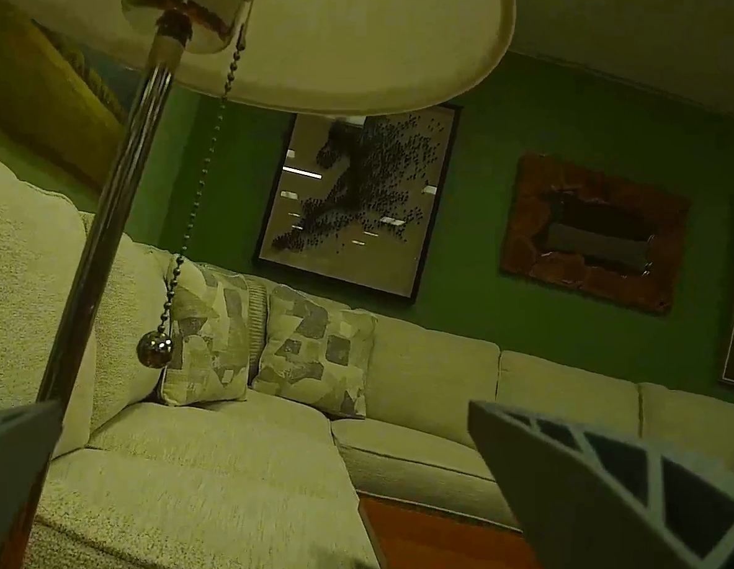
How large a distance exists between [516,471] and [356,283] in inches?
108.05

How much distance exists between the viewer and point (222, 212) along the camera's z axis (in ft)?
9.113

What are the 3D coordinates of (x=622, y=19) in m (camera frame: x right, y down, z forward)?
(1.174, -1.178, 2.689)

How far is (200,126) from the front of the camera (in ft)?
9.060

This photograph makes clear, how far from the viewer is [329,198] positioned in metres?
2.862

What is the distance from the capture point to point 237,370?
1.966 m

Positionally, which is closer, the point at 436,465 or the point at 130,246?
the point at 130,246

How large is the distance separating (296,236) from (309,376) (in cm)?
80.6

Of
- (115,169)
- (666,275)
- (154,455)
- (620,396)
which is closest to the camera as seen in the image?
(115,169)

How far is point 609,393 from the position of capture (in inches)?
108.69

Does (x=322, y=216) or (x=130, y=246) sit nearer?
(x=130, y=246)

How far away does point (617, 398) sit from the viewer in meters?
2.763

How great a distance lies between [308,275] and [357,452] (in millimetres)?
1072

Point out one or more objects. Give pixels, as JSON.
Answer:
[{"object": "string", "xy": [155, 349]}]

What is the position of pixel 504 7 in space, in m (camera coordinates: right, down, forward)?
(0.045, -0.086, 0.188)

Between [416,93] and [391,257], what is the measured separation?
2.614 metres

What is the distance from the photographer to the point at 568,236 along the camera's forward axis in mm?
3035

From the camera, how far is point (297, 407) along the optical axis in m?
2.131
